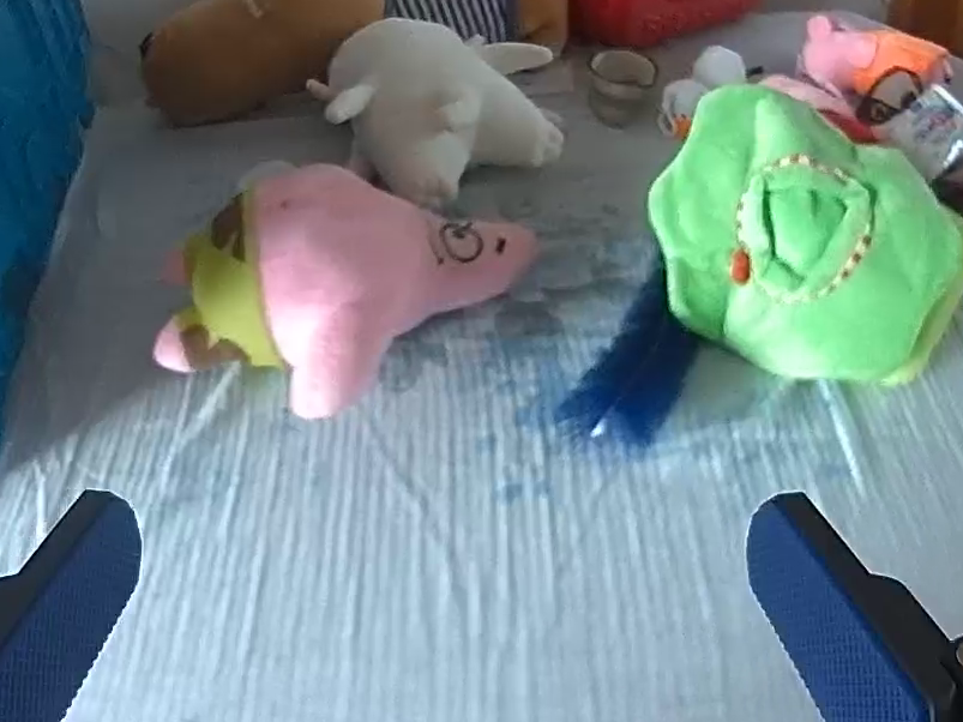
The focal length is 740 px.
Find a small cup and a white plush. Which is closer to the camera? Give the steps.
Small cup: pixel (625, 77), depth ≈ 75.5 cm
White plush: pixel (438, 96), depth ≈ 64.3 cm
Compare the depths: 64.3 < 75.5
Closer: white plush
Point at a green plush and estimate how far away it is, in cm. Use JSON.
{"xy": [806, 233], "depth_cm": 44.0}
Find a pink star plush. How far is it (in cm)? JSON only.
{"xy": [338, 264], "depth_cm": 46.8}
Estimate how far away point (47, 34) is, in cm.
61.8
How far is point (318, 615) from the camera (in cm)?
39.1
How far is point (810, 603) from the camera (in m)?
0.088
